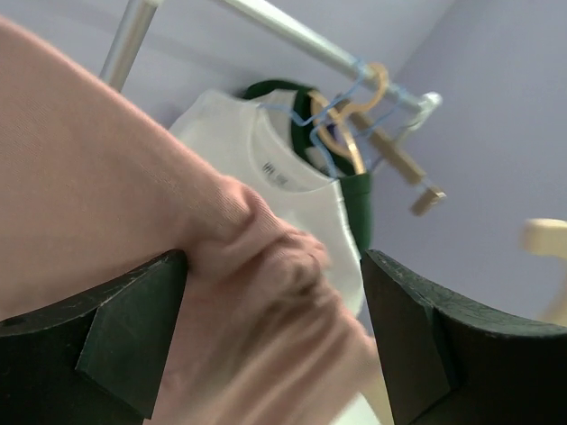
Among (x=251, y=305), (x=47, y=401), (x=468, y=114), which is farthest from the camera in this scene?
(x=468, y=114)

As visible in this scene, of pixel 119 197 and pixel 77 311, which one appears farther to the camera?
pixel 119 197

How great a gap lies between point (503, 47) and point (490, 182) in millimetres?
257

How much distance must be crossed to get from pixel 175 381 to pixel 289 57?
0.633 metres

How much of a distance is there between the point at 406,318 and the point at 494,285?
26.66 inches

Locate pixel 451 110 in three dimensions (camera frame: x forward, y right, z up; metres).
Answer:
(0.731, 0.350, 0.213)

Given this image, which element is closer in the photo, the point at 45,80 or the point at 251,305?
the point at 45,80

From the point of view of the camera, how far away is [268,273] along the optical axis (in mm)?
136

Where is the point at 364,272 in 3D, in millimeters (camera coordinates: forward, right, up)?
(146, 34, -25)

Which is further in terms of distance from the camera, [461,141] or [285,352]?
[461,141]

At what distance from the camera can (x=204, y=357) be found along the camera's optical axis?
0.149 metres

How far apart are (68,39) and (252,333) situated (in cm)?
52.9

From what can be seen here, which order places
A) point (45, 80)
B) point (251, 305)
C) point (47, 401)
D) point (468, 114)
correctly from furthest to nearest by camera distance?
point (468, 114) > point (251, 305) > point (45, 80) > point (47, 401)

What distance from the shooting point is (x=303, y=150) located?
0.557 m

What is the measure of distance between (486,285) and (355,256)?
0.377 metres

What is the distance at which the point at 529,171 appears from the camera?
0.620 m

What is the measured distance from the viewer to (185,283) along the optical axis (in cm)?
14.8

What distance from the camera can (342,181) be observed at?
47.2cm

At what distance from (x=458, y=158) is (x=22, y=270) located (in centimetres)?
75.3

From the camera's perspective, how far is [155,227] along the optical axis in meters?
0.135

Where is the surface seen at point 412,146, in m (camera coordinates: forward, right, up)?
(0.793, 0.291, 0.149)

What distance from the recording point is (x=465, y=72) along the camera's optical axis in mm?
712

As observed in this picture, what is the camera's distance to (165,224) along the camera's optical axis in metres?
0.135
